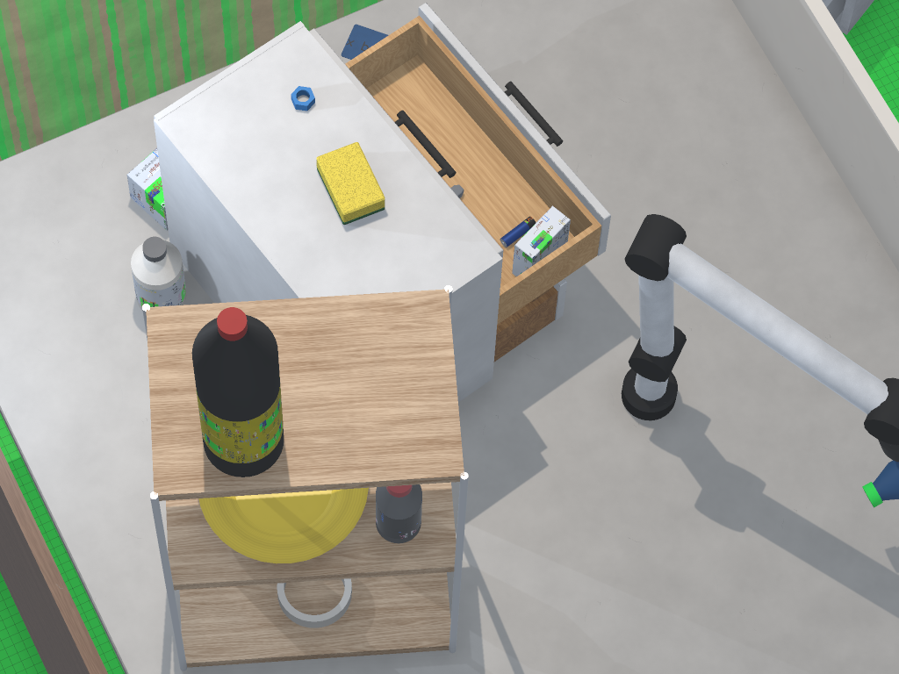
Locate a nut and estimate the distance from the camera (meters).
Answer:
(303, 92), 3.902 meters

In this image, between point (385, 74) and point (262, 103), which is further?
point (385, 74)

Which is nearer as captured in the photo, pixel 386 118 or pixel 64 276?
pixel 386 118

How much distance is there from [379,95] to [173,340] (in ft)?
2.48

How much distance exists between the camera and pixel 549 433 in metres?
4.12

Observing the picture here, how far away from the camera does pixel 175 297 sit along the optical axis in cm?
413.4

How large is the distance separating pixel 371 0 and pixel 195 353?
5.872 feet

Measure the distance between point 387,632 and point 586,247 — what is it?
21.45 inches

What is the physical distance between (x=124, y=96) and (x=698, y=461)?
121.9 centimetres

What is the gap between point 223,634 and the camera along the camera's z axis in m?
3.98

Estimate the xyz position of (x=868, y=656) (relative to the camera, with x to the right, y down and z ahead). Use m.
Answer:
(0.525, 0.400, 4.005)

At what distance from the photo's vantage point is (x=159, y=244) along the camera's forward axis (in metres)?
4.06

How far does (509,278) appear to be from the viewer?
13.345 ft

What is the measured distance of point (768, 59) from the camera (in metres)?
4.35

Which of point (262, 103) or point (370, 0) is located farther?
point (370, 0)

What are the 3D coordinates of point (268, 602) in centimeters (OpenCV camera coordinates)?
(-22.7, 33.2, 399.9)

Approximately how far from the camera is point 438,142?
13.602ft

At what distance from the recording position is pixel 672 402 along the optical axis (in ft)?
13.47
